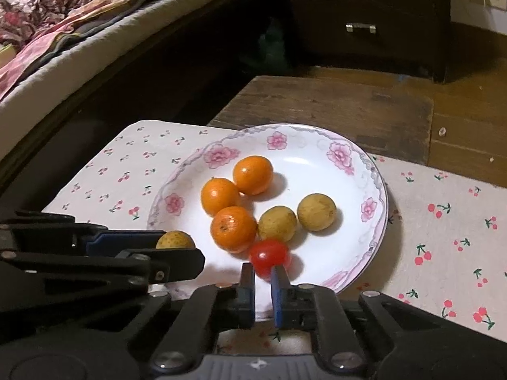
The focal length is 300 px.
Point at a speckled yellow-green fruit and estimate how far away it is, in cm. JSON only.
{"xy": [174, 240], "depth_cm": 17.2}
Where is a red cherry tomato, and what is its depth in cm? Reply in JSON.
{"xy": [269, 254], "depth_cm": 19.4}
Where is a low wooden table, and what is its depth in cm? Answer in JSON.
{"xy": [335, 103], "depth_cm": 36.2}
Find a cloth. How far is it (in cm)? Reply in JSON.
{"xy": [476, 243], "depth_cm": 18.3}
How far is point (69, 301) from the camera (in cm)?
7.7
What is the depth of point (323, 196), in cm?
21.6
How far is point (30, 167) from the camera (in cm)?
32.5
